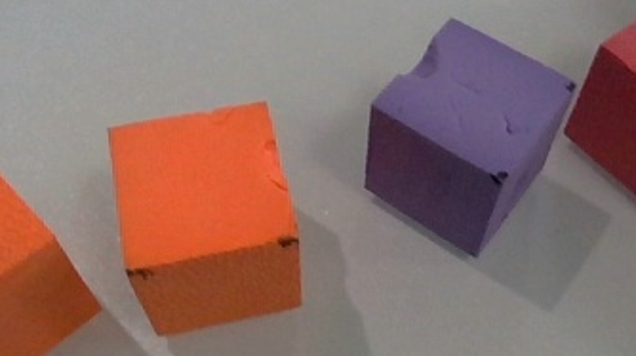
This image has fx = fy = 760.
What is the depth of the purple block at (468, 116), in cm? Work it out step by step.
Real span ≈ 7.9 cm
Endpoints: (407, 213), (512, 47)
Apparent span = √((512 − 407)² + (213 − 47)²) = 196 px
Depth = focal length × real span / apparent span = 760 × 7.9 / 196 = 30.6 cm
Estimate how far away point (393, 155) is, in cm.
30.3
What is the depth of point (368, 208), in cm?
33.6
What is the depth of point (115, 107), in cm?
35.6
